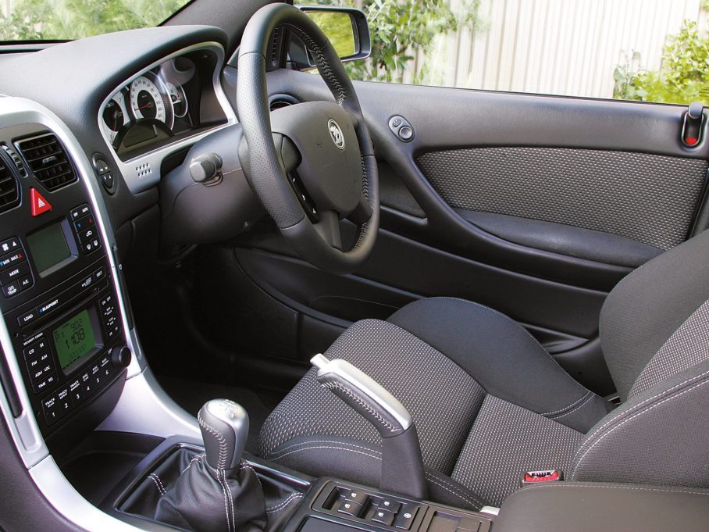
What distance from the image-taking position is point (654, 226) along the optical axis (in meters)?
1.75

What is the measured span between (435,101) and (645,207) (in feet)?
1.91

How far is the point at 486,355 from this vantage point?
1.49 m

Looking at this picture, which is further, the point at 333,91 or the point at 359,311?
the point at 359,311

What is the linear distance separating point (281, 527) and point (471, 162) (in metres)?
1.13

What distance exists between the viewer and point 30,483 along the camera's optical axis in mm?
1061

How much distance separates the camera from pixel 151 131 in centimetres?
159

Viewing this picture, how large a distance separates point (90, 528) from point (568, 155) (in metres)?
1.34

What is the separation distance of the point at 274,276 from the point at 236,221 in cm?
48

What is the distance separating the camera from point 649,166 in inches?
67.6

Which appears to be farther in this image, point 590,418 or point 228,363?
point 228,363

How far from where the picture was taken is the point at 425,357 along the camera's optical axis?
1432mm

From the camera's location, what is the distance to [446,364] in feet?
4.71

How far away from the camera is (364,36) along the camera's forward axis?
79.9 inches

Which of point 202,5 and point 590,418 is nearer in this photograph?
point 590,418

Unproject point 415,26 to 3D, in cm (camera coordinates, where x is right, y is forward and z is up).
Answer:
(18, 210, 69)

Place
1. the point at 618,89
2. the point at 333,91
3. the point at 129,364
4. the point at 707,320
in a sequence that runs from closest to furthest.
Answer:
the point at 707,320
the point at 129,364
the point at 333,91
the point at 618,89

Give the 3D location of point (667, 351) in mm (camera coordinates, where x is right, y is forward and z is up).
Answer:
(432, 1013, -119)

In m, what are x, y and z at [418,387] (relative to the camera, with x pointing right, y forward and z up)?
(0.12, 1.35, -0.22)

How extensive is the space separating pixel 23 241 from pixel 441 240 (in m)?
1.16

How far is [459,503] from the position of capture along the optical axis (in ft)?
3.57

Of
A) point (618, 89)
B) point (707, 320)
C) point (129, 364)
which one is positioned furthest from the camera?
point (618, 89)

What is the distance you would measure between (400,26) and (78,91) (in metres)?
1.08
